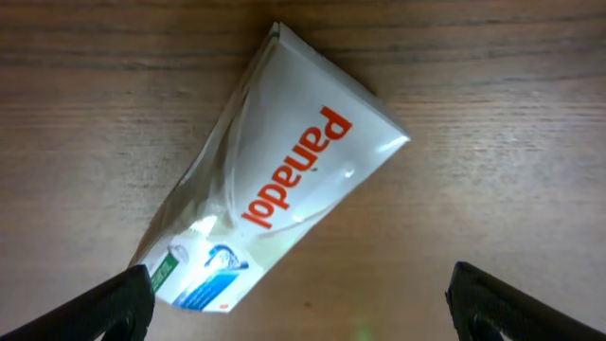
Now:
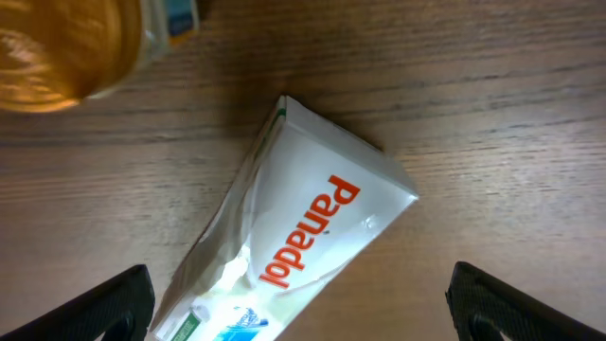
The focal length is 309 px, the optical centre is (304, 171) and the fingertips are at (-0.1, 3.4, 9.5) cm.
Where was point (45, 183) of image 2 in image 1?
[12, 109]
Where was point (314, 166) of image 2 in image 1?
[307, 95]
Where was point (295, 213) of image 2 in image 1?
[284, 146]
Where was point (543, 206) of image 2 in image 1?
[527, 167]
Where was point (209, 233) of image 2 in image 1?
[191, 173]
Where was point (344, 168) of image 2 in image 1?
[337, 99]
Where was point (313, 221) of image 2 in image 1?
[302, 156]
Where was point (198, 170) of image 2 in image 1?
[181, 105]
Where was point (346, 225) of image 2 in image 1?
[334, 163]
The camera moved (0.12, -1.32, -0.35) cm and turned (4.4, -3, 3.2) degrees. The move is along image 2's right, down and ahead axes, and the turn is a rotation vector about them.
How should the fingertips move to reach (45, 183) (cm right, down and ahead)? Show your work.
Match in image 1: (12, 109)
Lens distortion: small
Without the rotation = (12, 109) rotated by (-4.4, 3, -3.2) degrees = (42, 151)
Disparity in y = 151 - 183 = -32 px
Pixels from centre = 151 - 171 = -20 px
Depth = (focal length · move down - pixels from centre · move ahead) / disparity = (309 · (-1.32) - (-20) · (-0.35)) / (-32) = (-407.88 - 7) / (-32) = -414.88 / (-32) = 13.0 cm
Right of the camera = (x - centre x) · depth / focal length = (45 - 304) · 13.0 / 309 = -10.9 cm
Down from the camera = (y - centre y) · depth / focal length = (183 - 171) · 13.0 / 309 = 0.5 cm
From the fingertips = (right, down, depth) - fingertips = (-10.9, 0.5, 13.0) - (-0.1, 3.4, 9.5) = (-10.8, -2.9, 3.5) cm
Would closing now pinch that exact spot? no
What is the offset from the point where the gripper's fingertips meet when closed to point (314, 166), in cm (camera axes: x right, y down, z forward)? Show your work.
Match in image 1: (307, 95)
Lens distortion: small
Without the rotation = (307, 95) rotated by (-4.4, 3, -3.2) degrees = (319, 119)
Disparity in y = 119 - 166 = -47 px
Pixels from centre = 119 - 171 = -52 px
Depth = (focal length · move down - pixels from centre · move ahead) / disparity = (309 · (-1.32) - (-52) · (-0.35)) / (-47) = (-407.88 - 18.2) / (-47) = -426.08 / (-47) = 9.1 cm
Right of the camera = (x - centre x) · depth / focal length = (314 - 304) · 9.1 / 309 = 0.3 cm
Down from the camera = (y - centre y) · depth / focal length = (166 - 171) · 9.1 / 309 = -0.1 cm
From the fingertips = (right, down, depth) - fingertips = (0.3, -0.1, 9.1) - (-0.1, 3.4, 9.5) = (0.4, -3.5, -0.4) cm
Would closing now pinch that exact spot? no
